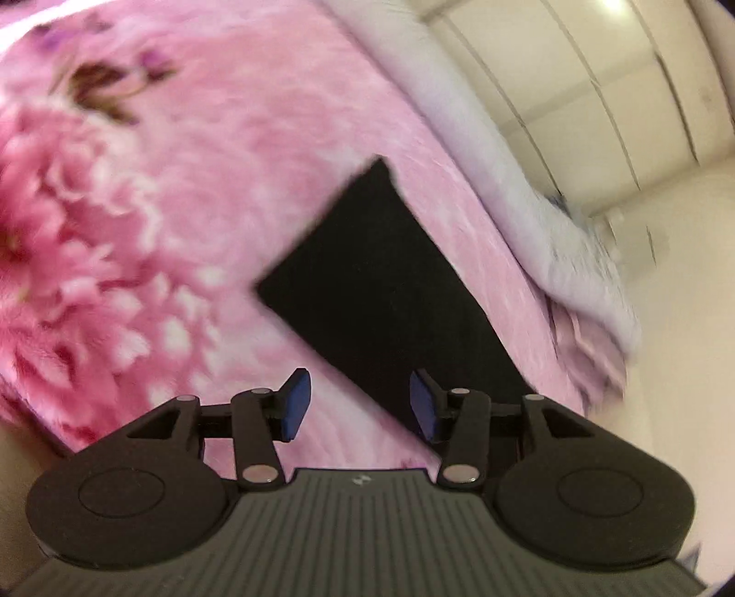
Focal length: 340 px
Under 9.2 centimeters from the camera, the pink flowered blanket seen at (137, 220)? Return JSON.
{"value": false}
Tell me how far into the scene the spot at pixel (489, 180) sits, measured from the camera. Measure in centimeters. A rough figure will do. Return JSON.
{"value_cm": 78}
From this vantage point, how far off is the spot at pixel (172, 341)? Measure in centimeters. A rough figure will do. Return JSON.
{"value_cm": 14}
